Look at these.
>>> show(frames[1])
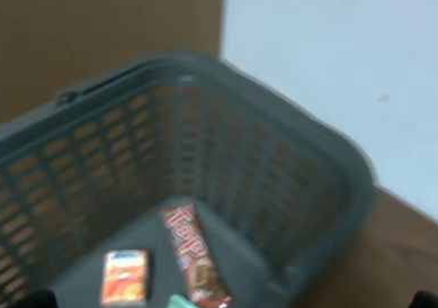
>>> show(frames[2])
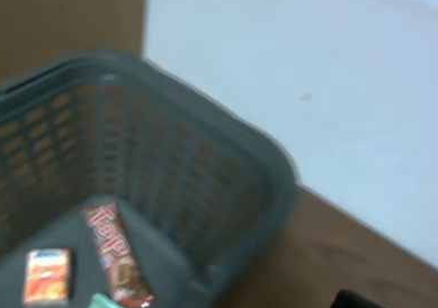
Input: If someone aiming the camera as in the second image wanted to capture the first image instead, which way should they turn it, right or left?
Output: Left
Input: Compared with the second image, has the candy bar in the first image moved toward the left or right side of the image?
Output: Right
